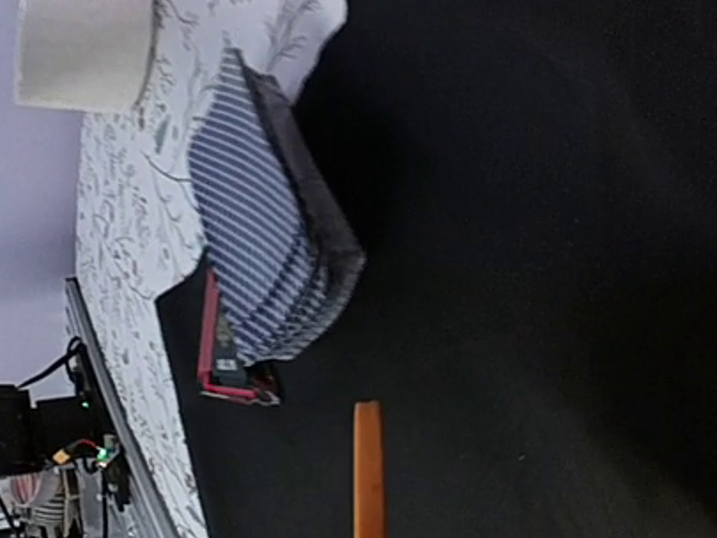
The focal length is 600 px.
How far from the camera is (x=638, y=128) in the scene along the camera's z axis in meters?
0.102

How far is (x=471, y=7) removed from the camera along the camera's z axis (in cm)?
13.4

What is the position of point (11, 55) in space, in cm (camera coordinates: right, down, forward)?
(-37.3, -22.8, 54.8)

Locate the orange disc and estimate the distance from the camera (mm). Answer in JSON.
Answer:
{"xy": [365, 526], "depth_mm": 82}

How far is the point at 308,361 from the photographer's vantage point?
20.9cm

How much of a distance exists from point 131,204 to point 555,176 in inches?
13.86

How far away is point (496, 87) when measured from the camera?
0.130 metres

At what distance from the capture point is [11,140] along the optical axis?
0.595 meters

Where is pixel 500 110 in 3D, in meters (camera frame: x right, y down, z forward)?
(0.032, -0.036, 0.130)

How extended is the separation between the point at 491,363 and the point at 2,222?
2.214 ft

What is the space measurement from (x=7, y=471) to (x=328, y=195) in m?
0.488

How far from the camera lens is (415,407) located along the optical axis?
0.535 ft

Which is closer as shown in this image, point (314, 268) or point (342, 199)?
point (314, 268)

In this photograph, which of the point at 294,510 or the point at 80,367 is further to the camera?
the point at 80,367

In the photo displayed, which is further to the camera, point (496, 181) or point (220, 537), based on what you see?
point (220, 537)

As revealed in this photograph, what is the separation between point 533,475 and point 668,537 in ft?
0.118

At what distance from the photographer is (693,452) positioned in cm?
9.6

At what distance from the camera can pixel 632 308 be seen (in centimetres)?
10.6
